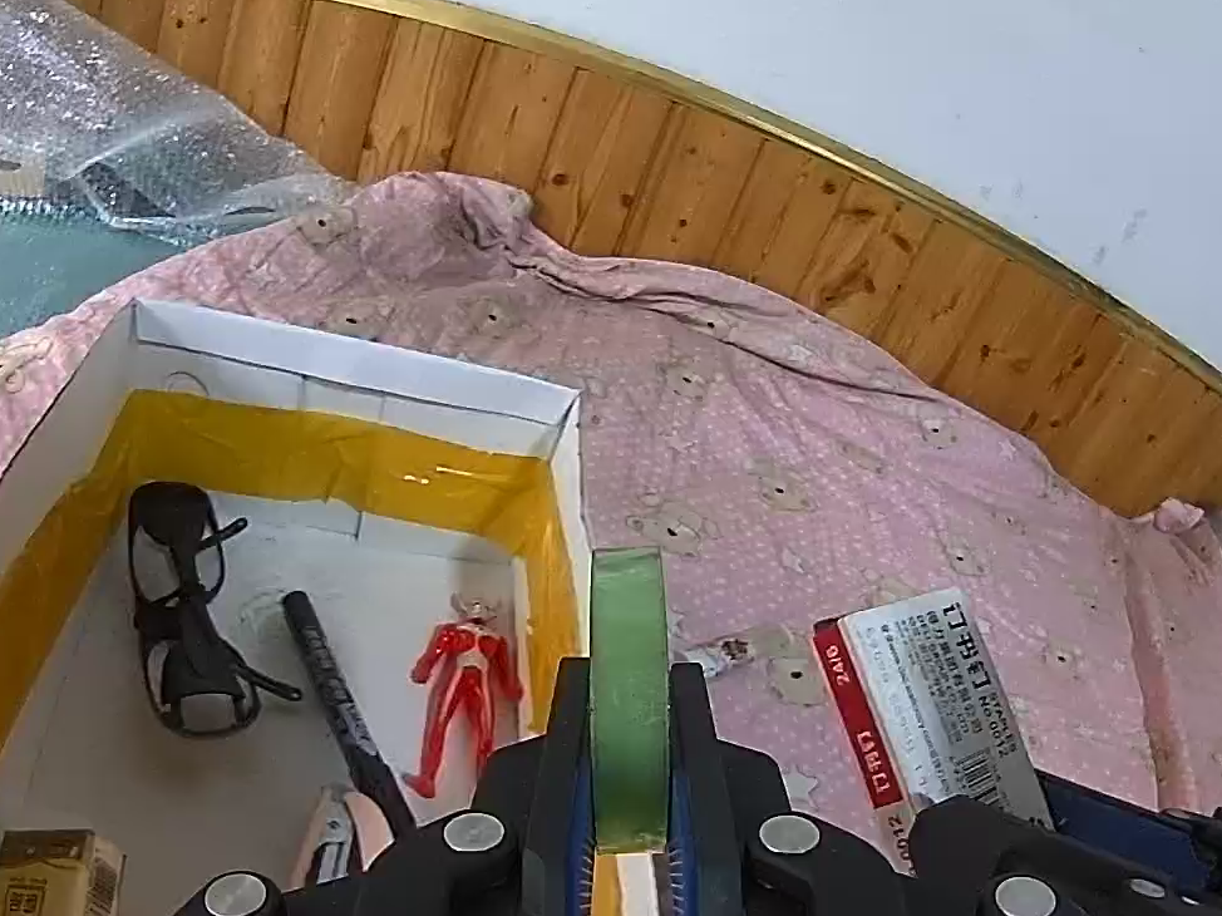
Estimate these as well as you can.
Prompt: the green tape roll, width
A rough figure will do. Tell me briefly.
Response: Looks like 10 millimeters.

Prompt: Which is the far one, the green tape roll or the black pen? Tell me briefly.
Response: The black pen, by depth.

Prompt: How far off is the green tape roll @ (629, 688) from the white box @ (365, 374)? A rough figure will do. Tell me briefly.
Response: Just about 279 millimeters.

